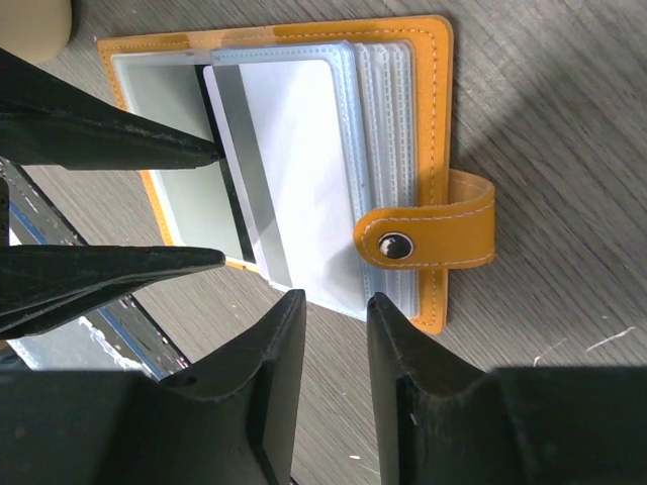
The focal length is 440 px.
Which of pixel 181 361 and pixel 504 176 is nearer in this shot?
pixel 504 176

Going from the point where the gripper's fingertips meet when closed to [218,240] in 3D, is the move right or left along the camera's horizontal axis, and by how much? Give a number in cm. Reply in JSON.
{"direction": "left", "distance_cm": 5.1}

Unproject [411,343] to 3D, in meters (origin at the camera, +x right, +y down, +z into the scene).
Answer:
(0.019, 0.022, 0.095)

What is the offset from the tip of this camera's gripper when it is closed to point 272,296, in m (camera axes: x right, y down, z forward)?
(-0.029, 0.007, 0.069)

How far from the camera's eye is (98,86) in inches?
8.61

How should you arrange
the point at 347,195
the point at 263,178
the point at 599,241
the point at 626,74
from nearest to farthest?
1. the point at 626,74
2. the point at 599,241
3. the point at 347,195
4. the point at 263,178

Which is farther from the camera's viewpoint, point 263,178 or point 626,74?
point 263,178

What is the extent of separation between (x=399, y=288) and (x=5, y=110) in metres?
0.127

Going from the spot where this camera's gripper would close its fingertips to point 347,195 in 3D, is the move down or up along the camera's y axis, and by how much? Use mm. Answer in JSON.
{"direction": "up", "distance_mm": 34}

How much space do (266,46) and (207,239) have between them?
99 mm

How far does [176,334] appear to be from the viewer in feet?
1.032

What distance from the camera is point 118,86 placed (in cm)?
19.1

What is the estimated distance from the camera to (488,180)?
12.2 cm

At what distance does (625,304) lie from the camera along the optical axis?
115 mm

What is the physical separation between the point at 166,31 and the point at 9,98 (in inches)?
2.73

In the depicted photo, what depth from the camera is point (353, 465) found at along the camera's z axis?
0.255 metres

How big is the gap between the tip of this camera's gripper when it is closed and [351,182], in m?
0.042

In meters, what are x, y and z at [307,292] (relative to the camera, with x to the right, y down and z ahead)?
(-0.006, 0.020, 0.171)

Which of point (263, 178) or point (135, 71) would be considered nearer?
point (263, 178)

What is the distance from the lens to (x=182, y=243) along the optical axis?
0.721 feet

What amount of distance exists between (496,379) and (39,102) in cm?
14.1

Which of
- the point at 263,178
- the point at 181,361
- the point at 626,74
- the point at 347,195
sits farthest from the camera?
the point at 181,361

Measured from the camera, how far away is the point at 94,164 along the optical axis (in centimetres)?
16.4

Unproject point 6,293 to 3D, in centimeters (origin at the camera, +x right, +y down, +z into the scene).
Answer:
(-8.1, 1.3, 11.5)

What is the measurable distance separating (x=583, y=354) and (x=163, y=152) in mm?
154

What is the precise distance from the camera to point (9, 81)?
4.80 inches

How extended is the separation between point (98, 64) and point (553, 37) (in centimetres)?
19.8
